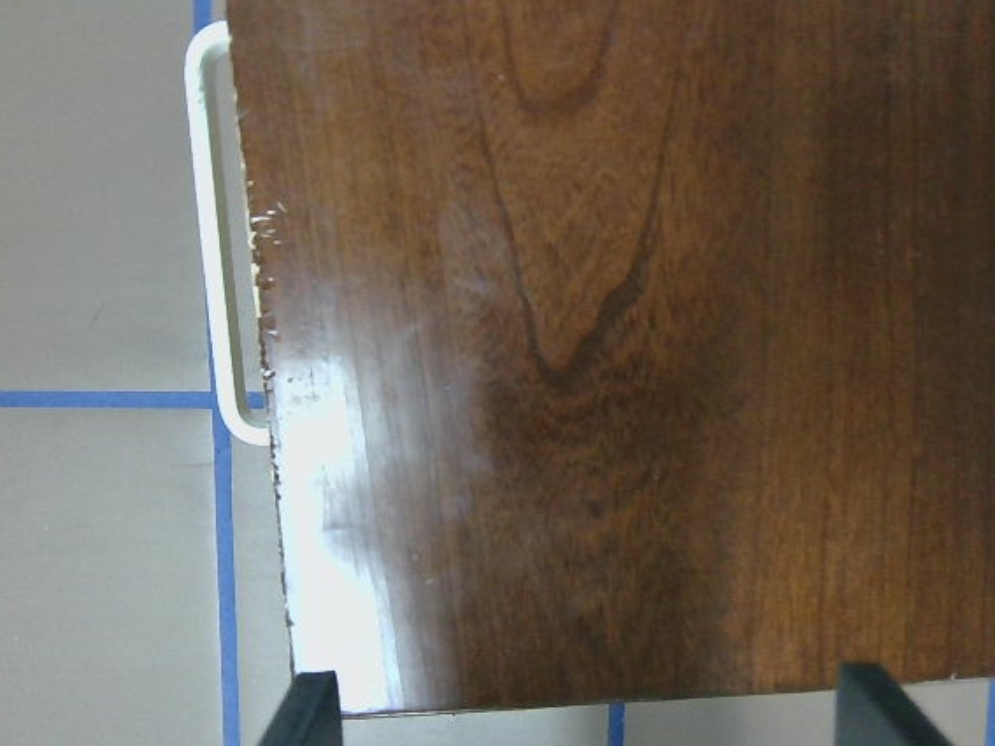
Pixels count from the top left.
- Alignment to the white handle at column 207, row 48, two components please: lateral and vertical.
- Left 134 millimeters / up 172 millimeters.
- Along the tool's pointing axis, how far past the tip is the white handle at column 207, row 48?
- 172 millimeters.
